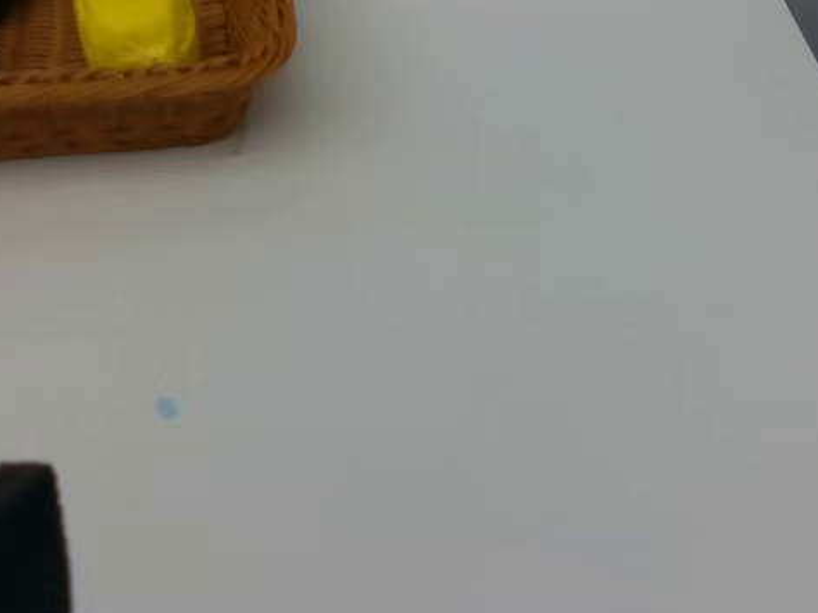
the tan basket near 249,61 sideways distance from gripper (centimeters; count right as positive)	-8.8
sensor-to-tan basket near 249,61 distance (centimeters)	49.4
